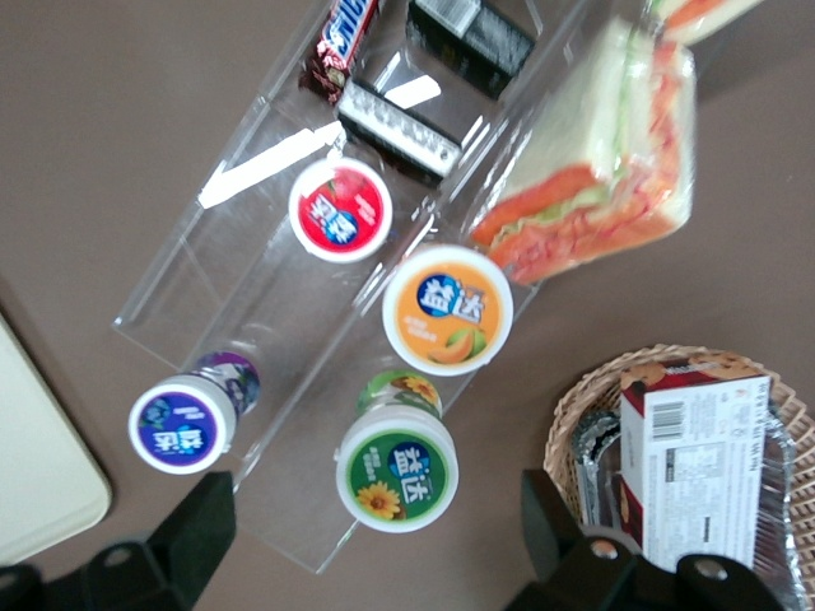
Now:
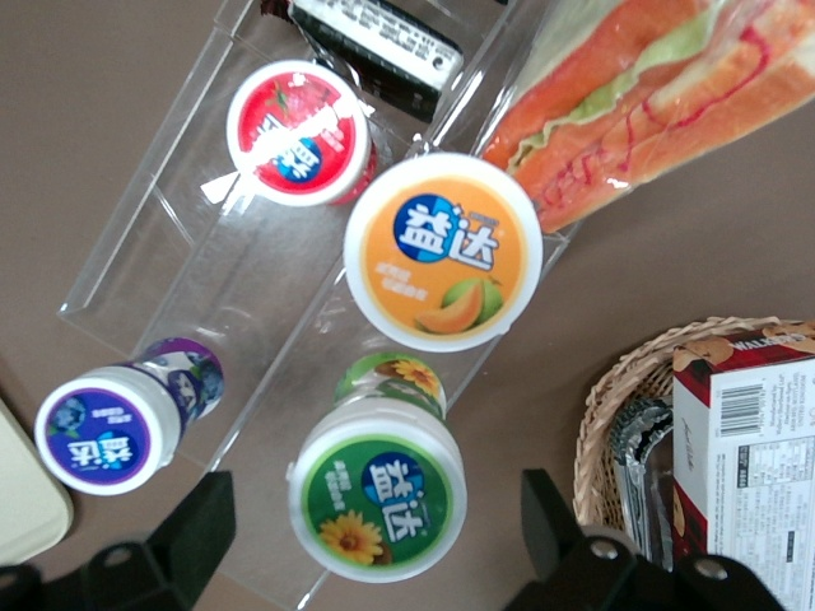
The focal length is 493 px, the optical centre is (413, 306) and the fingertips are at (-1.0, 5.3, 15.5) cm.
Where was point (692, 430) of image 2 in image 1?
[633, 436]
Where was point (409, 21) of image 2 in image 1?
[423, 122]
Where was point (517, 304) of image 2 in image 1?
[496, 345]
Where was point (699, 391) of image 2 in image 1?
[638, 405]
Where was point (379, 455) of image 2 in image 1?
[400, 443]
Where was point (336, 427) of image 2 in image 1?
[371, 424]
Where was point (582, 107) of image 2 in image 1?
[543, 214]
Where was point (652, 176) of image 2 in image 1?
[590, 258]
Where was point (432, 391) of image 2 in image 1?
[432, 400]
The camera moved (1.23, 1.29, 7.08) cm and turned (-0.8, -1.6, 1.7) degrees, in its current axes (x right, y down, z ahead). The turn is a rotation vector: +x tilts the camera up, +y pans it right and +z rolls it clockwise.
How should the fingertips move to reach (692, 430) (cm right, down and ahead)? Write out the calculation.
In image 1: (633, 436)
Lens distortion: small
Corrected for the turn = (633, 436) rotated by (0.8, 1.6, -1.7) degrees = (653, 423)
Disparity in x = 653 - 692 = -39 px
Pixels from centre = 653 - 413 = 240 px
Depth = (focal length * move right - pixels from centre * move ahead) / disparity = (493 * 1.23 - 240 * 7.08) / (-39) = (606.39 - 1699.2) / (-39) = -1092.81 / (-39) = 28.0 cm
Right of the camera ≈ 16.1 cm
Down from the camera ≈ 7.2 cm
Offset = (right, down, depth) - fingertips = (16.1, 7.2, 28.0) - (-1.0, 5.3, 15.5) = (17.1, 1.9, 12.5) cm
Between the fingers? no
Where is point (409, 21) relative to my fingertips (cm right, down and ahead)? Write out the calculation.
In image 1: (423, 122)
Lens distortion: small
Corrected for the turn = (423, 122) rotated by (0.8, 1.6, -1.7) degrees = (431, 114)
Disparity in y = 114 - 21 = 93 px
Pixels from centre = 114 - 306 = -192 px
Depth = (focal length * move down - pixels from centre * move ahead) / disparity = (493 * 1.29 - (-192) * 7.08) / 93 = (635.97 - (-1359.36)) / 93 = 1995.33 / 93 = 21.5 cm
Right of the camera ≈ -0.2 cm
Down from the camera ≈ -12.6 cm
Offset = (right, down, depth) - fingertips = (-0.2, -12.6, 21.5) - (-1.0, 5.3, 15.5) = (0.8, -17.9, 6.0) cm
Between the fingers? no
